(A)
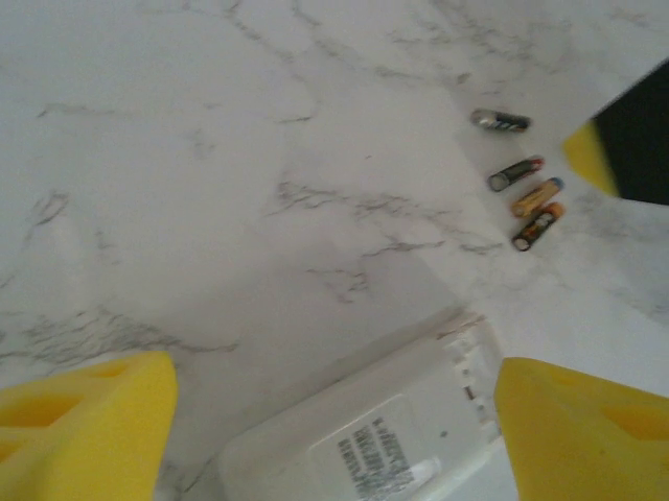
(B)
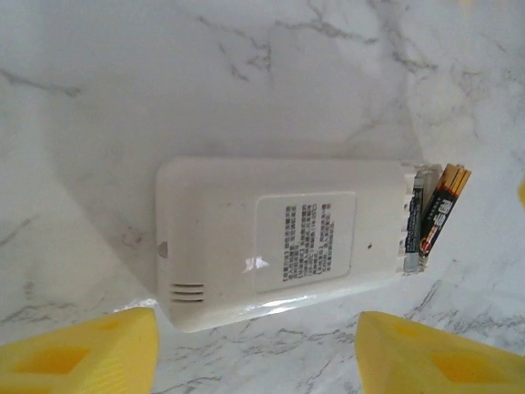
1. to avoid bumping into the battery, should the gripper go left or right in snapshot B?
Left.
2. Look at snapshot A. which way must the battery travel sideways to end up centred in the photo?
Left.
